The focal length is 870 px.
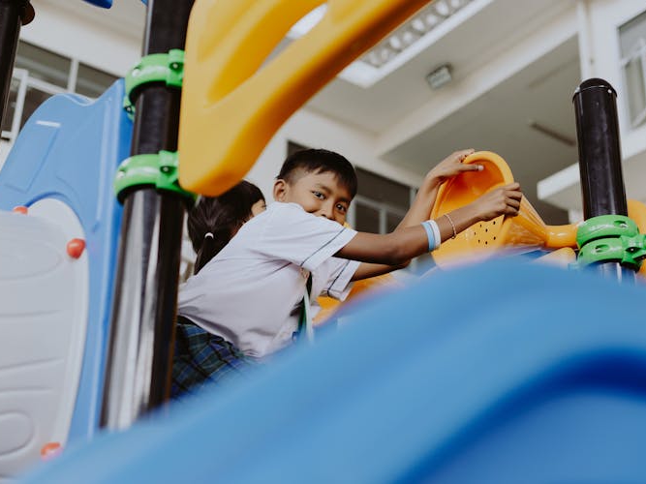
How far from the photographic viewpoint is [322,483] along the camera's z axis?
0.68 feet

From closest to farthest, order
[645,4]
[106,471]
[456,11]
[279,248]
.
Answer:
[106,471] < [279,248] < [645,4] < [456,11]

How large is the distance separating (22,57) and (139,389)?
4535 millimetres

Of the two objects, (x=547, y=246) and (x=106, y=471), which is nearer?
(x=106, y=471)

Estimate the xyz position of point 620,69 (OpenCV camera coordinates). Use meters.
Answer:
(1.46, -0.85, 4.24)

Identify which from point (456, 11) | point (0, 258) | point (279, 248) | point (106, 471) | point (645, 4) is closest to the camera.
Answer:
point (106, 471)

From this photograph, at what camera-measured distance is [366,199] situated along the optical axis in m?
5.95

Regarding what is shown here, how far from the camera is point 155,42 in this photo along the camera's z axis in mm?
639

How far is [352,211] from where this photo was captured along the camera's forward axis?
576 centimetres

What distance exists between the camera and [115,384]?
0.50 metres

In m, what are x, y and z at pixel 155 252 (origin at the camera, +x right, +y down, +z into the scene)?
(-0.10, 0.01, 0.54)

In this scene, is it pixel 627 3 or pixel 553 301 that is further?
pixel 627 3

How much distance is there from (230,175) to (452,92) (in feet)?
16.8

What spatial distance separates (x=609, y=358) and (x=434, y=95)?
18.0 ft

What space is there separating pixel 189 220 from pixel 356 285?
283 millimetres

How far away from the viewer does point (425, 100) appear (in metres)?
5.68

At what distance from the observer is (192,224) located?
1.31 m

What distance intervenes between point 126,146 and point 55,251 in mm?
105

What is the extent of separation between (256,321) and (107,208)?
41 cm

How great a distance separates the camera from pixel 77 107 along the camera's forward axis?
802mm

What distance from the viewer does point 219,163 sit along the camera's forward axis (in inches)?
21.7

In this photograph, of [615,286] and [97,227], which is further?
[97,227]

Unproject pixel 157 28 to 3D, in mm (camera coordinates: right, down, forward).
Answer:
(-123, -158, 644)
